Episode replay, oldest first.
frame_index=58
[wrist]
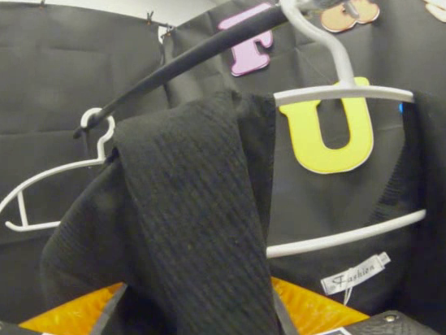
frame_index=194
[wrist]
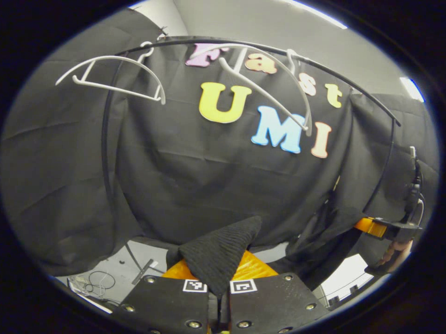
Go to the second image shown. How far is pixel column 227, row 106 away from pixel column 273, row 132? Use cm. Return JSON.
{"answer_cm": 35.7}

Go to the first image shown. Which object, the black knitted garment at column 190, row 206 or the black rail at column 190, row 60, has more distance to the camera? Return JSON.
{"answer": "black rail"}

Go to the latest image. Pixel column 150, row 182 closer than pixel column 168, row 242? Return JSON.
{"answer": true}

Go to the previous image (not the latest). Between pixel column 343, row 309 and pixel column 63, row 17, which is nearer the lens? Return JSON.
{"answer": "pixel column 343, row 309"}

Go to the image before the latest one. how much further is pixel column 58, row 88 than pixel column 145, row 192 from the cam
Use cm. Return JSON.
{"answer_cm": 77.6}

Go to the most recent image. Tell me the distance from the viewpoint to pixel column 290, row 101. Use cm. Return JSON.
{"answer_cm": 84.8}

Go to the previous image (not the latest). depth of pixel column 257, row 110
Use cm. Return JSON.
{"answer_cm": 12.8}

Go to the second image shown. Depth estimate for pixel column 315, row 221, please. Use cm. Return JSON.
{"answer_cm": 90.3}

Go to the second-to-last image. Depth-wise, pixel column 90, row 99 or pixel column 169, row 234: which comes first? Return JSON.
{"answer": "pixel column 169, row 234"}

